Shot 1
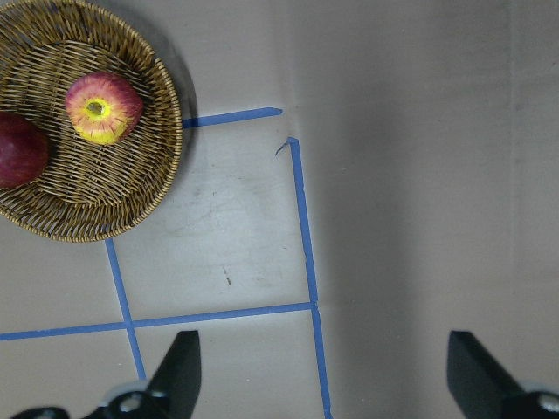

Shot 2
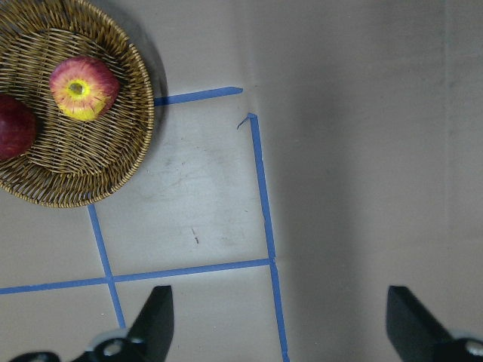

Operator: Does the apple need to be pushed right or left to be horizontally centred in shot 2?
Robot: right
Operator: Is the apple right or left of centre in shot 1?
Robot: left
